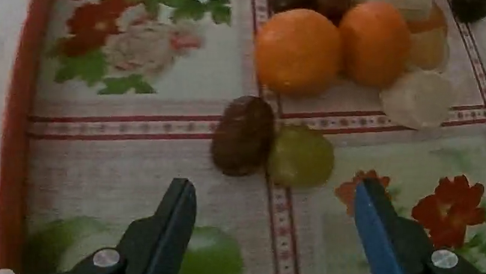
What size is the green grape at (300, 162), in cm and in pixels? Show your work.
True size: about 2.3 cm
Edges: (292, 188), (312, 129)
Size in the image = sqrt((312 - 292)^2 + (188 - 129)^2) = 62 px
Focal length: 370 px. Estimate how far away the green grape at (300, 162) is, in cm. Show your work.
Distance = focal length * true size / size in the image = 370 * 2.3 / 62 = 13.7 cm
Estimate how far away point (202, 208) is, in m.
0.134
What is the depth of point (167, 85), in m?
0.153
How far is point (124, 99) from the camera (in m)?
0.147
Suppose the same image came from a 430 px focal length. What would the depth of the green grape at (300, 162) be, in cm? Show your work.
Distance = focal length * true size / size in the image = 430 * 2.3 / 62 = 16.0 cm
